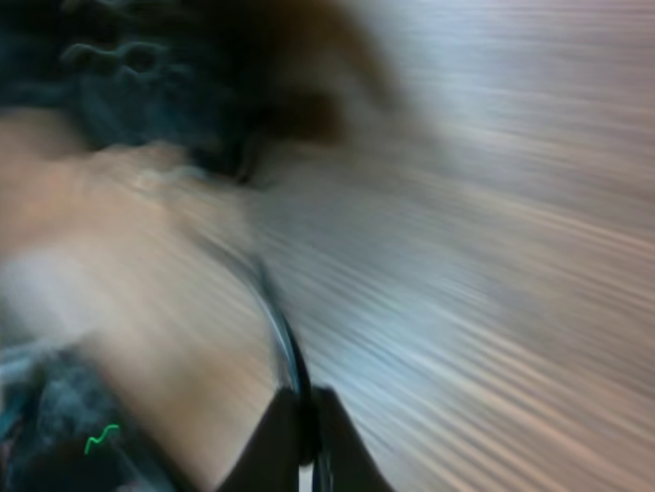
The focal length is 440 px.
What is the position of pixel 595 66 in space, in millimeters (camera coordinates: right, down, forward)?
(80, -54, 135)

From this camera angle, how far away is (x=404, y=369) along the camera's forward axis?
0.195m

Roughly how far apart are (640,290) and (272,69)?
17.9cm

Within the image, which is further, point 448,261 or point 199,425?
point 199,425

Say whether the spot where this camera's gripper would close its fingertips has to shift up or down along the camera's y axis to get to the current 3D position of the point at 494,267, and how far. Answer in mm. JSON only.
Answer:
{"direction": "up", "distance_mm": 27}

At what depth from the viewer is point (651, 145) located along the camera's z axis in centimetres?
12.8

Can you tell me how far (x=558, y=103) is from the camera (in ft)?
0.467

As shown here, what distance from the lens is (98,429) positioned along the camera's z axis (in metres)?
0.376

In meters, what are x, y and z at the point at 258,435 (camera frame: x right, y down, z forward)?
(-0.011, 0.030, 0.070)

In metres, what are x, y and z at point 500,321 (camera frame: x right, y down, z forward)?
(0.063, 0.028, 0.164)

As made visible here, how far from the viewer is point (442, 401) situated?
0.184 meters

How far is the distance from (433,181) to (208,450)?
267 millimetres

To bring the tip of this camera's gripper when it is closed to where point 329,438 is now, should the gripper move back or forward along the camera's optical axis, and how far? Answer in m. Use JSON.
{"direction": "back", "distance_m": 0.026}

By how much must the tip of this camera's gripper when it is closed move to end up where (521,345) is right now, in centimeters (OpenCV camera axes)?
(7.3, 0.0, 6.5)

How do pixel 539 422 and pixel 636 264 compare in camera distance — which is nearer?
pixel 636 264

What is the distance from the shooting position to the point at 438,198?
17.5 cm

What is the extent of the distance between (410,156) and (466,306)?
6.3cm

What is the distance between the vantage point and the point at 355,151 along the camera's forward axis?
0.656 feet

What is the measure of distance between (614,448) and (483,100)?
0.122 metres

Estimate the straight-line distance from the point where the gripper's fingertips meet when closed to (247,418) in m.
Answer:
0.209

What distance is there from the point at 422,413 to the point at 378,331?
0.039 metres

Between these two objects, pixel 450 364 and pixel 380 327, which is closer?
pixel 450 364

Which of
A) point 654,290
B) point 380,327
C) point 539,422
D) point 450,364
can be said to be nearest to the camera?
point 654,290

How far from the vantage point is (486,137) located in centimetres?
15.9

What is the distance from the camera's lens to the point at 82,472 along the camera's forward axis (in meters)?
0.336

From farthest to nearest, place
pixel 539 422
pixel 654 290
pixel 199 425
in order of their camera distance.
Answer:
pixel 199 425
pixel 539 422
pixel 654 290

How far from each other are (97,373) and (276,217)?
12.41 inches
